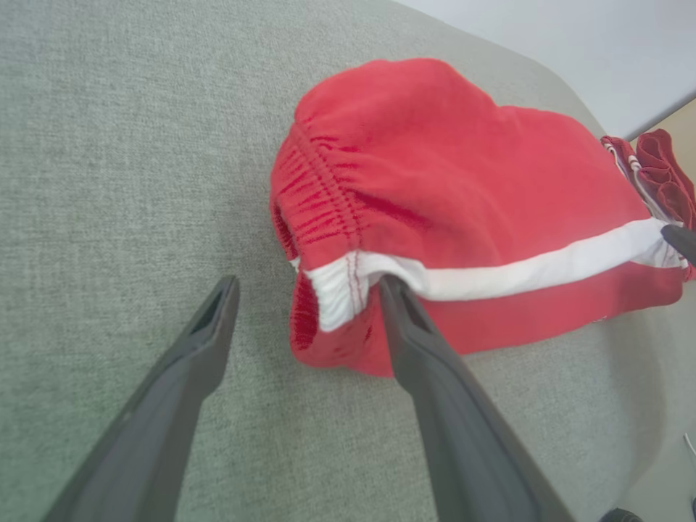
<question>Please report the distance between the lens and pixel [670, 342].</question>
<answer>33.1 cm.</answer>
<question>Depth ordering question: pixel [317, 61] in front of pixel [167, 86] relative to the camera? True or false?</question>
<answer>False.</answer>
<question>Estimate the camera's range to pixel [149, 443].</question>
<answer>5.7 cm.</answer>
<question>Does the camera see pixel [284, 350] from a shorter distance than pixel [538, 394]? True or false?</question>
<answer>True.</answer>
